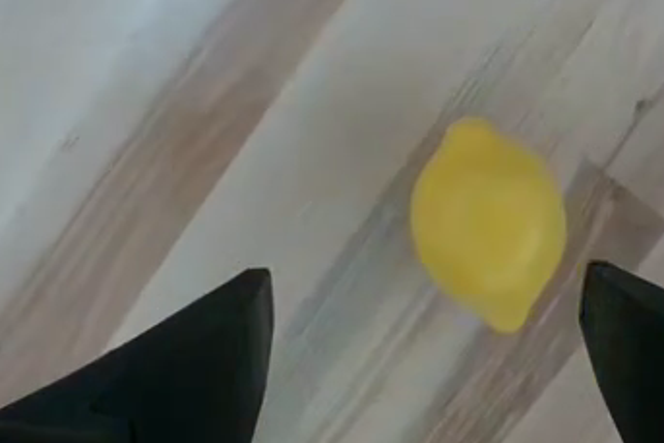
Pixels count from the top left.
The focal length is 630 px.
the yellow lemon at (486, 198) physical width - 5 centimeters
the yellow lemon at (486, 198) distance to camera - 16 centimeters
